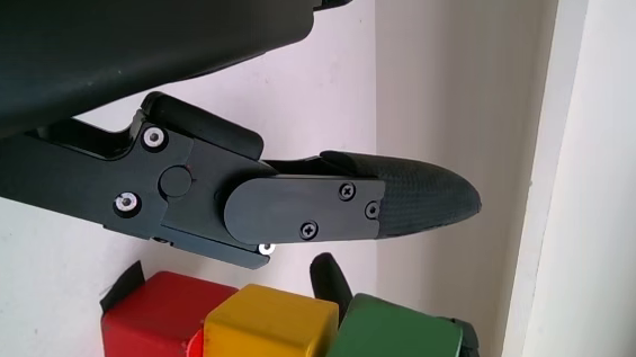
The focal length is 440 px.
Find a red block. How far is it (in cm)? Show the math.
Position in the image: (152, 329)
Endpoints: (101, 321), (201, 353)
Apparent size = √((201 - 101)² + (353 - 321)²) = 105 px
True size ≈ 4.7 cm
Distance = focal length · true size / apparent size = 440 · 4.7 / 105 = 19.7 cm
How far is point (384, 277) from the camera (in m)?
0.678
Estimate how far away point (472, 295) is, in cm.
63.9
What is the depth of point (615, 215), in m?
0.568
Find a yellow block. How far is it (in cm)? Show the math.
Position in the image: (269, 337)
Endpoints: (204, 345), (328, 349)
Apparent size = √((328 - 204)² + (349 - 345)²) = 124 px
True size ≈ 5.3 cm
Distance = focal length · true size / apparent size = 440 · 5.3 / 124 = 18.8 cm
